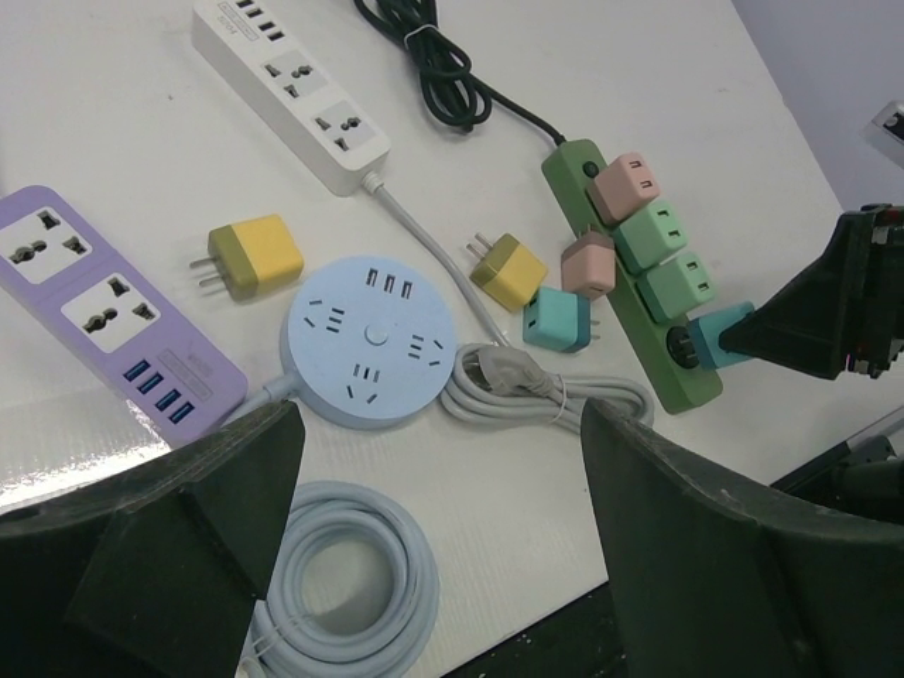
Of the round blue socket at (369, 346) and the teal plug at (557, 317), the more compact one in real life is the teal plug.
For the round blue socket at (369, 346) versus the white power strip at (240, 36) in the camera frame, the vertical direction is down.
In the photo, the teal plug at (557, 317) appears, relative to the round blue socket at (369, 346), more to the right.
compared to the white power strip at (240, 36), the green power strip at (682, 389) is more to the right in this shot.
